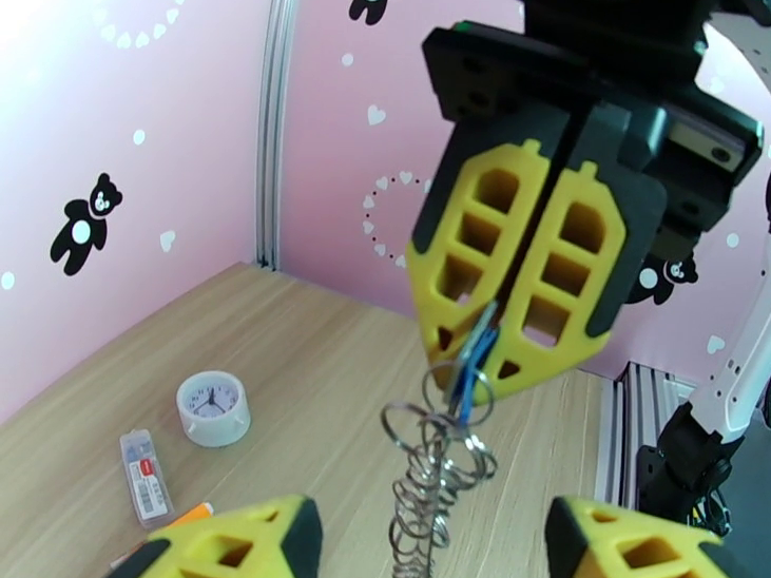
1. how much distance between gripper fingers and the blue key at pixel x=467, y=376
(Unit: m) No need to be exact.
It's 0.03 m.
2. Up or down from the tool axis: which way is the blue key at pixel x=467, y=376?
Go up.
